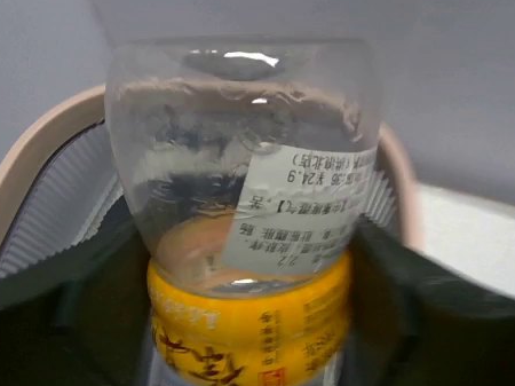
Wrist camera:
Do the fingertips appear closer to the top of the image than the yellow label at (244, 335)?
yes
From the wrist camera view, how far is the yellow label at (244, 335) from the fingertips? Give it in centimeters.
5.2cm
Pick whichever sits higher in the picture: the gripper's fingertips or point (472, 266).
the gripper's fingertips
